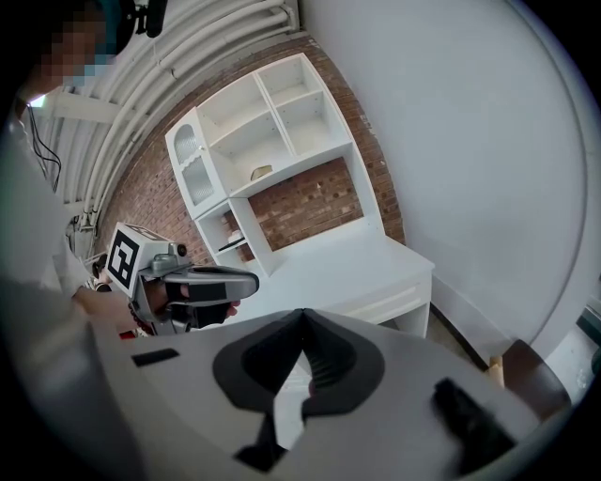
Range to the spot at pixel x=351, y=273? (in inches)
21.2
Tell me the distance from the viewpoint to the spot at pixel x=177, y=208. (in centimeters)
108.6
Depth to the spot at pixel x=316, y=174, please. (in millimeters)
963
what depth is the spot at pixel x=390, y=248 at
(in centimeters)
57.8
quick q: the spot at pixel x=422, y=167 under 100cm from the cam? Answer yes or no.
Yes.
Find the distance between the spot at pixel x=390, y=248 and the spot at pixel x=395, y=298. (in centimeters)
25.0
